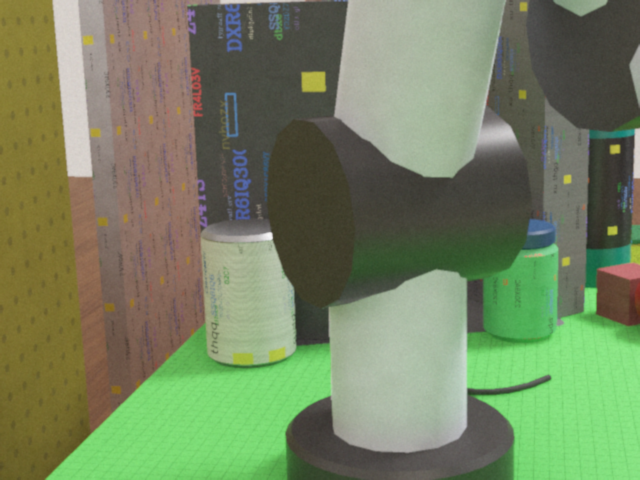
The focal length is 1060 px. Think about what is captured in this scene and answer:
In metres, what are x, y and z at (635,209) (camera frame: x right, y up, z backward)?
(1.393, 0.135, -4.659)

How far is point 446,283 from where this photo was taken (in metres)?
0.596

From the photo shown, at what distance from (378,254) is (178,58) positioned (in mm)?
1820

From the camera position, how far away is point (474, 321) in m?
0.957

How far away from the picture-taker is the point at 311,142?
57.4 cm

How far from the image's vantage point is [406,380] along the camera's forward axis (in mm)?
598

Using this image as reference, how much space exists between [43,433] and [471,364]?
654 mm

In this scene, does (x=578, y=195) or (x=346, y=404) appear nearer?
(x=346, y=404)

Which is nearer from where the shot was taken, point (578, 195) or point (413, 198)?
point (413, 198)

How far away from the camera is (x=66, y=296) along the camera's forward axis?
1.349 m

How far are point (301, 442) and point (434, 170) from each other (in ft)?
0.602

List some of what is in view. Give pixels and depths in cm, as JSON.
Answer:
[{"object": "cube", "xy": [618, 293], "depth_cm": 93.5}, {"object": "can", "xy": [246, 296], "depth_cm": 83.7}]

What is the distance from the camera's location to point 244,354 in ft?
2.783

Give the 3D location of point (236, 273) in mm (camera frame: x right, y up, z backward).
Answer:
(-66, -26, -833)

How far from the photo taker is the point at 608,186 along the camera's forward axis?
3.369ft

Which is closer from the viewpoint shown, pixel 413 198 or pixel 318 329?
pixel 413 198

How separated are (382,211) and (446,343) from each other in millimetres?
99

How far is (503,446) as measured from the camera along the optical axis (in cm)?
61.5
